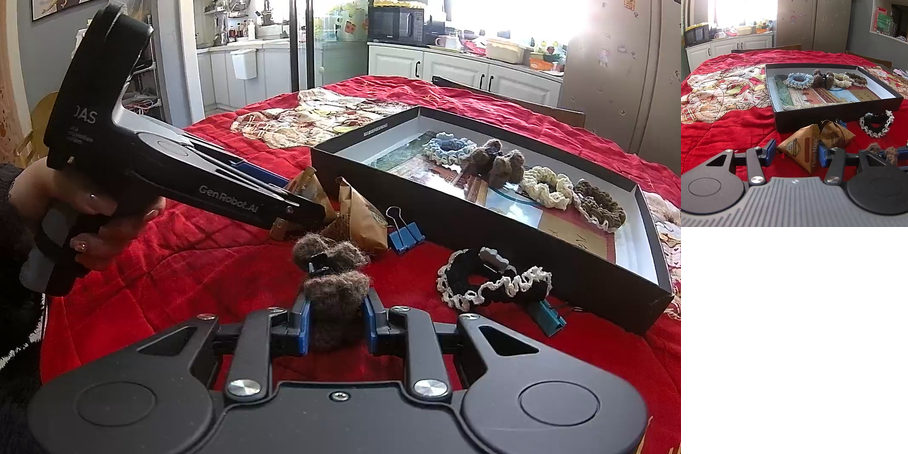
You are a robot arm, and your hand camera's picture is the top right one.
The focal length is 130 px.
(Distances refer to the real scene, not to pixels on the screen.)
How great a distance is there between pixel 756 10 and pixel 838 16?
1.300 metres

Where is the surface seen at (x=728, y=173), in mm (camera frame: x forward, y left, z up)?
(62, 38, -34)

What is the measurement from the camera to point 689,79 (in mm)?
309

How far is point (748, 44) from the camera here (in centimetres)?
151.6

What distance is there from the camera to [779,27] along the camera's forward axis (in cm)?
118.7

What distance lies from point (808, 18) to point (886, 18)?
0.885 m

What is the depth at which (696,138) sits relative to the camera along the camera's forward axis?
0.560 ft

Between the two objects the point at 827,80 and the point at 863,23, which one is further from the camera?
the point at 863,23

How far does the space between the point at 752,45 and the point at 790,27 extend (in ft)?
2.013

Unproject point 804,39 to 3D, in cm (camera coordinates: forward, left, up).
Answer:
(132.6, -11.8, 85.4)

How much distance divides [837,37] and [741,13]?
62.23 inches

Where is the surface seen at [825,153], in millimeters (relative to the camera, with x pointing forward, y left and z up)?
(110, -27, -36)

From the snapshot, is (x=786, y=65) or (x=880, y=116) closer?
(x=880, y=116)

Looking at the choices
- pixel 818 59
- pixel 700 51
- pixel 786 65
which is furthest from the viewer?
pixel 700 51

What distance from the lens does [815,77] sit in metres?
0.296

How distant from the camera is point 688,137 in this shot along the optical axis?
0.168 metres

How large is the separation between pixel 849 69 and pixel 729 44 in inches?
66.61

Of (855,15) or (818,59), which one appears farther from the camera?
(855,15)

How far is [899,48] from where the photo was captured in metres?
0.773

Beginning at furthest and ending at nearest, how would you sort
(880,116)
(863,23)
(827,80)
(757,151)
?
(863,23)
(827,80)
(880,116)
(757,151)

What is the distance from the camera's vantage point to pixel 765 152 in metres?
0.113

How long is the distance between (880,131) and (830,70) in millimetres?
260

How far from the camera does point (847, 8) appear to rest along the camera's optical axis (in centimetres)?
112.5
